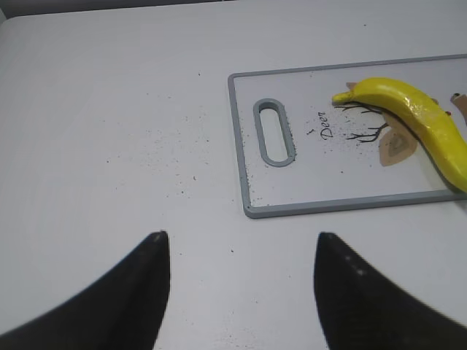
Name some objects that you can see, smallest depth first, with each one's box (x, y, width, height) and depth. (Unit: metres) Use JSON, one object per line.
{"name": "yellow banana", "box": [332, 77, 135, 115], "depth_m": 0.386}
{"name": "white cutting board", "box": [229, 55, 238, 162], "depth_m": 0.398}

